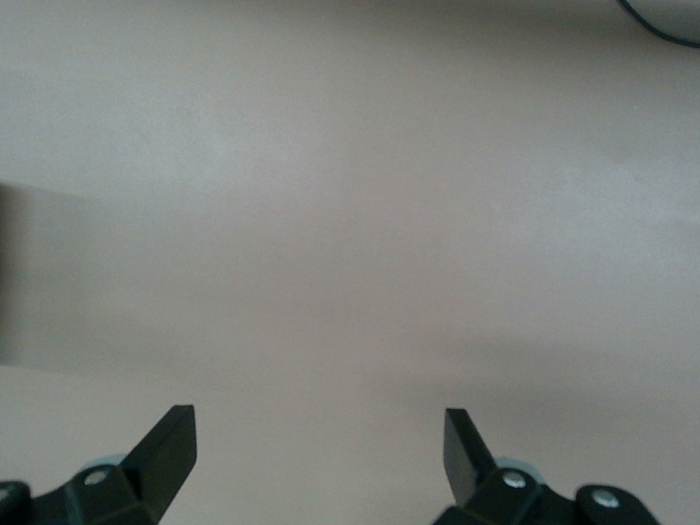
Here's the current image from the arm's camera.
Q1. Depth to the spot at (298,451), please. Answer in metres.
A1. Approximately 0.602 m.

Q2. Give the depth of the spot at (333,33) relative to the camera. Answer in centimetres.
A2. About 55.2 cm from the camera.

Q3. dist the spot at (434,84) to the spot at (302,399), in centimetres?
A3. The distance is about 46.5 cm.

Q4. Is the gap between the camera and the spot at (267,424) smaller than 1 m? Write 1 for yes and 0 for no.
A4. 1

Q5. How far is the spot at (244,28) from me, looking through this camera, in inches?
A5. It's 21.8 in away.

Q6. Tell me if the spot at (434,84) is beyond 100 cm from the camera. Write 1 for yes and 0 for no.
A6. 0

